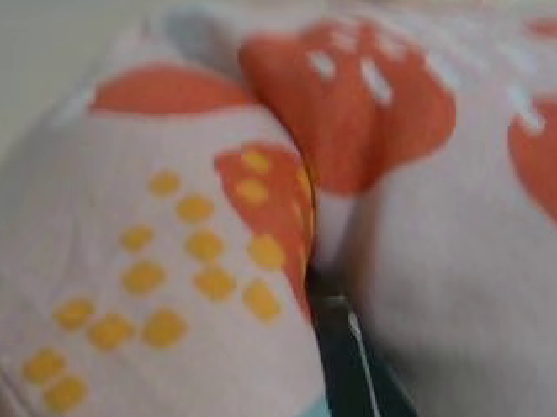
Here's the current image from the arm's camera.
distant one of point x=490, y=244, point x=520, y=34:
Point x=520, y=34.
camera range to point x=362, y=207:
3.9 inches.
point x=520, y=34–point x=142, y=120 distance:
2.9 inches.
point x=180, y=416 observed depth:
2.5 inches.
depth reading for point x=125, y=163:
3.6 inches.
